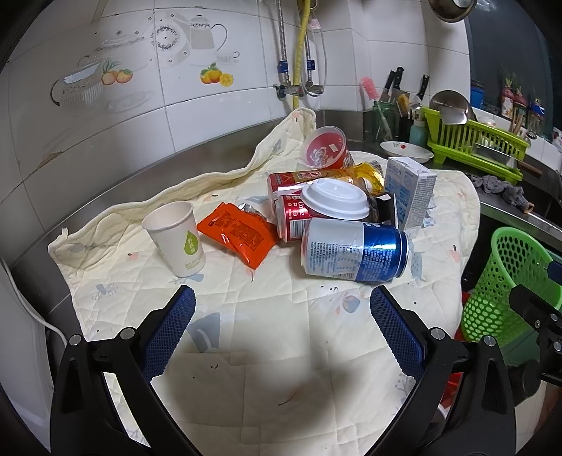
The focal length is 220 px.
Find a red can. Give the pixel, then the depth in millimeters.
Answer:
(291, 218), 260 millimeters

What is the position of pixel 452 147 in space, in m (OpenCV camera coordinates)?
(0.544, -0.254, 0.499)

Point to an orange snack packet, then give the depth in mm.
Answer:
[239, 233], 279 mm

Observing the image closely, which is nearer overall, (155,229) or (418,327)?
(418,327)

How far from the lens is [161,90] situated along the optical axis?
1.041 feet

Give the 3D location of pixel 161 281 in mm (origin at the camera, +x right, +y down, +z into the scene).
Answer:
(-167, 76, 257)

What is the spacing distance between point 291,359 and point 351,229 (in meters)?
0.14

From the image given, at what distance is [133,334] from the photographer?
0.201 ft

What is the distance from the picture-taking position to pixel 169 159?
37.9cm

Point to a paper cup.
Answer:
(178, 238)

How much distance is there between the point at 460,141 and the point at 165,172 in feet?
2.67

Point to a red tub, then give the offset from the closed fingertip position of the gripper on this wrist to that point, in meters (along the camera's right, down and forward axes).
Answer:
(325,149), offset (0.080, -0.181, 0.258)

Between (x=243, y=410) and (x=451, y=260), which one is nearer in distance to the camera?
(x=243, y=410)

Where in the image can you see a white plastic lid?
(333, 202)

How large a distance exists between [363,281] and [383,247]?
0.190ft

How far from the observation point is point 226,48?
38.3cm

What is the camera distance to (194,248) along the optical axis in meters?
0.25

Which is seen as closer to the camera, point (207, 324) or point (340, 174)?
point (207, 324)

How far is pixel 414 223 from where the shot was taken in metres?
0.26

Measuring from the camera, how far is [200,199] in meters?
0.44

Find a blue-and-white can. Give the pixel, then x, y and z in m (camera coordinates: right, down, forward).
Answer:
(354, 248), at (0.069, 0.022, 0.201)

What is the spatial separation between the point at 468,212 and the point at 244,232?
485mm

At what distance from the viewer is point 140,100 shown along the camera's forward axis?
0.957ft
